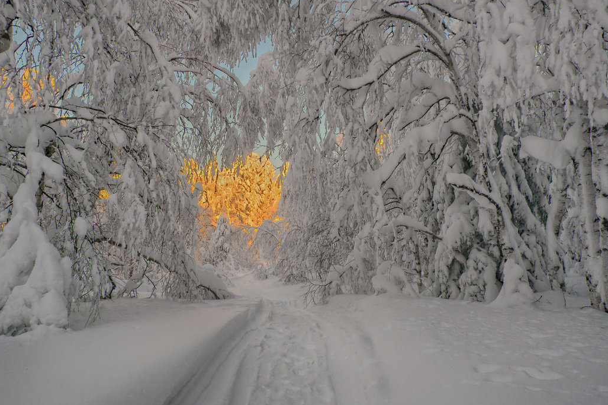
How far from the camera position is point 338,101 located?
193 inches

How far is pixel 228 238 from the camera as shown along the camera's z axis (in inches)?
731

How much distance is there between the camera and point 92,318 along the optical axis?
12.5 ft

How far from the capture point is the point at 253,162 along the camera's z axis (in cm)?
2202

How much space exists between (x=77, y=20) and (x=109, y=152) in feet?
5.14

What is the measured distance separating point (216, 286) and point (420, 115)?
5396 millimetres

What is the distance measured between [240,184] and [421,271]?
1841 centimetres

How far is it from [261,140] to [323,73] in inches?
149

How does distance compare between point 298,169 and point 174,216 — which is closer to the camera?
point 174,216

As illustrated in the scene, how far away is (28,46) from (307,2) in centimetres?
384

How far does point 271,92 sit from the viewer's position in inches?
311

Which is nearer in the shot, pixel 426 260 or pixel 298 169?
pixel 298 169

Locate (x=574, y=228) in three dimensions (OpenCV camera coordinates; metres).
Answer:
(5.46, 0.52, 6.54)

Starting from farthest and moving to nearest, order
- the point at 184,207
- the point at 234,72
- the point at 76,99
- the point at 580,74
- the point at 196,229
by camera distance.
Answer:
1. the point at 234,72
2. the point at 196,229
3. the point at 184,207
4. the point at 76,99
5. the point at 580,74

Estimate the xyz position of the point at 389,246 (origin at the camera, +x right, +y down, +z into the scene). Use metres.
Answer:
(1.55, 0.79, 5.84)

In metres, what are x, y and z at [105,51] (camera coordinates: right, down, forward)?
(-2.44, -1.85, 3.89)

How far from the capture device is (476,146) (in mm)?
4829

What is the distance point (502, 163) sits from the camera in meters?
5.34

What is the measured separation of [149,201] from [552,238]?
19.7ft

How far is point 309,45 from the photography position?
4835mm

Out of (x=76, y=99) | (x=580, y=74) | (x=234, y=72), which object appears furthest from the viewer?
(x=234, y=72)

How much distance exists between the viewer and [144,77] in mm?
4892
